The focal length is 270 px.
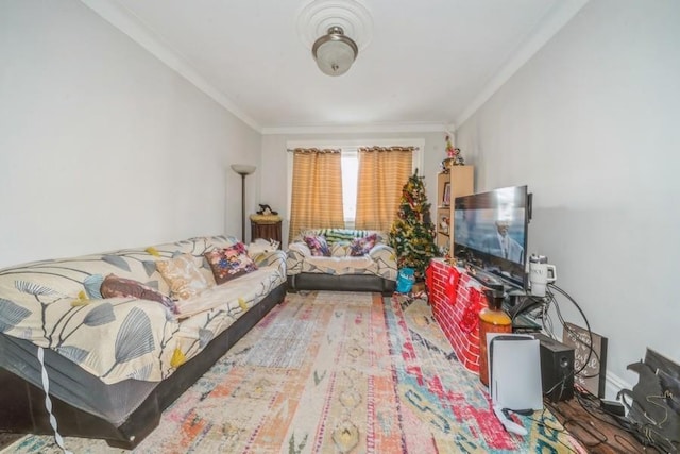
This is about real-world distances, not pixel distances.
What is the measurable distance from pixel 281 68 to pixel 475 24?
5.73ft

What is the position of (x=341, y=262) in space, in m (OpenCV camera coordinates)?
(0.02, 0.45, 3.49)

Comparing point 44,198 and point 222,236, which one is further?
point 222,236

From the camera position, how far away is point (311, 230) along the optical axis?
440cm

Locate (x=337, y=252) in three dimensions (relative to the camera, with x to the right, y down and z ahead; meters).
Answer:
(-0.04, 0.37, 3.93)

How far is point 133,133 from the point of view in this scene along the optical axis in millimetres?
2168

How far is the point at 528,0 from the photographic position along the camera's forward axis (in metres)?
1.82

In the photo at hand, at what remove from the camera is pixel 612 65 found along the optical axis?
150 cm

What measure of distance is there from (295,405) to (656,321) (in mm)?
1790

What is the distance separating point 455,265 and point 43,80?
327 centimetres

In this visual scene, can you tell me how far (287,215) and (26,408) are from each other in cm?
376

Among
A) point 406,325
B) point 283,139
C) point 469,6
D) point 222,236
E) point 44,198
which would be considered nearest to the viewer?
point 44,198

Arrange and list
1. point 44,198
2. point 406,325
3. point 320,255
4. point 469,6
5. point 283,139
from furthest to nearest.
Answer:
1. point 283,139
2. point 320,255
3. point 406,325
4. point 469,6
5. point 44,198

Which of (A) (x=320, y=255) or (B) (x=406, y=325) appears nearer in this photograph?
(B) (x=406, y=325)

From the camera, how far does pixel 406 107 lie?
3.73m

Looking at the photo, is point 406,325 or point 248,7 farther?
point 406,325

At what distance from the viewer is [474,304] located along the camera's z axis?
1.91 m

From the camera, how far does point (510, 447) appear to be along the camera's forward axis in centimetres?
124

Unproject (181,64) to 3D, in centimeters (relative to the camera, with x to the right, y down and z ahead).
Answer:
(-153, -156, 264)

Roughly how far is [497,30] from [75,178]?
3174 millimetres

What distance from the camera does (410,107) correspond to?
3725 mm

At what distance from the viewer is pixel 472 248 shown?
8.45 feet

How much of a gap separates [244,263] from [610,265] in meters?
2.78
